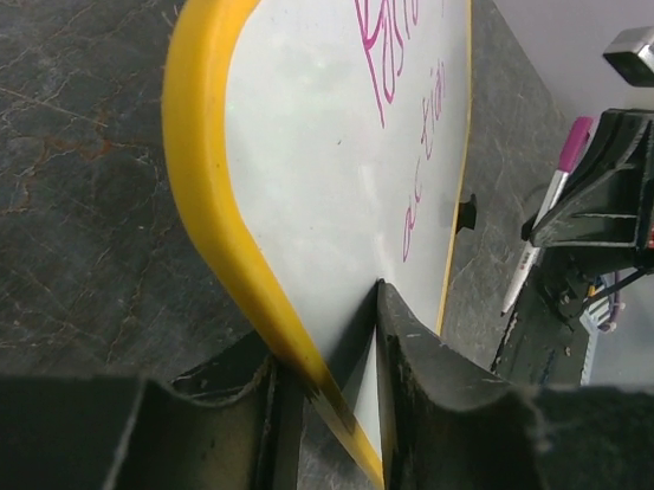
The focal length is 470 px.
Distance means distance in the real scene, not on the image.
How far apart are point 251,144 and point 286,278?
2.6 cm

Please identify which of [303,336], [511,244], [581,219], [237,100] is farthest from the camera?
[511,244]

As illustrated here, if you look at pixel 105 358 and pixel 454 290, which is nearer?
pixel 105 358

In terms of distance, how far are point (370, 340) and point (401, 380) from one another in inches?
1.98

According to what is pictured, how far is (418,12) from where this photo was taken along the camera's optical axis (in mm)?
157

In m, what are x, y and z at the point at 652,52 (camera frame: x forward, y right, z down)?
(0.314, 0.231, -0.137)

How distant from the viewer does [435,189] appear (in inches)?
8.46

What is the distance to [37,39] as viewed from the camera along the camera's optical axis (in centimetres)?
23.4

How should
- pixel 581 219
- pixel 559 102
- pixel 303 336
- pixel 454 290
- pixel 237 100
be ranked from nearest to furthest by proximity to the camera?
pixel 237 100
pixel 303 336
pixel 581 219
pixel 454 290
pixel 559 102

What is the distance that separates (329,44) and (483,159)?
43.0 cm

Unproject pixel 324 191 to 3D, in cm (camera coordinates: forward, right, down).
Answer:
(9.8, 0.0, -1.1)

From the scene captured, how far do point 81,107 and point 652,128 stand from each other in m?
0.365

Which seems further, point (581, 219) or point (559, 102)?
point (559, 102)

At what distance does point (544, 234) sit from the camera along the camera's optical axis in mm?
349

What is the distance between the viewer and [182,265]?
24.5 centimetres

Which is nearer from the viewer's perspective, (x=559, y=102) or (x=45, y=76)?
(x=45, y=76)

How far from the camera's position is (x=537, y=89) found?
655mm

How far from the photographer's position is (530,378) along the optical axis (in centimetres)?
41.0

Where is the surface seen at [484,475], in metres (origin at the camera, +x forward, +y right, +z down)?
(0.047, 0.016, 0.024)

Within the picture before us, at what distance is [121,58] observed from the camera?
10.23 inches

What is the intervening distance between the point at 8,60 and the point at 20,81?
0.011 metres

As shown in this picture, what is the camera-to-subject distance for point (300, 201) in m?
0.088

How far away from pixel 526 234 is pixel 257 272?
0.337m
